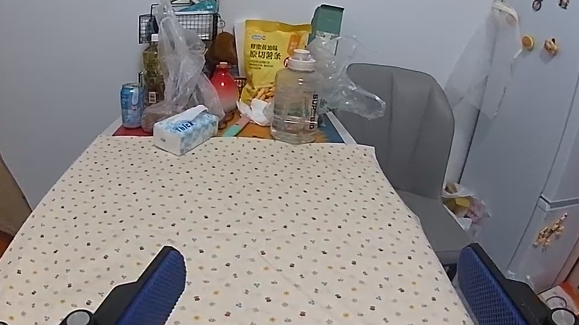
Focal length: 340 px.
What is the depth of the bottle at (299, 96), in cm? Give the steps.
Physical size ≈ 11.0 cm
Opposite edges: (274, 94), (318, 98)
Apparent size = sqrt((318 - 274)^2 + (98 - 94)^2) = 44 px
Distance = focal length * physical size / apparent size = 340 * 11.0 / 44 = 85.0 cm
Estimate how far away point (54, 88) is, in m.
1.058
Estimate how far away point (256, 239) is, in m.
0.493
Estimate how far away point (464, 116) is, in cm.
145.6
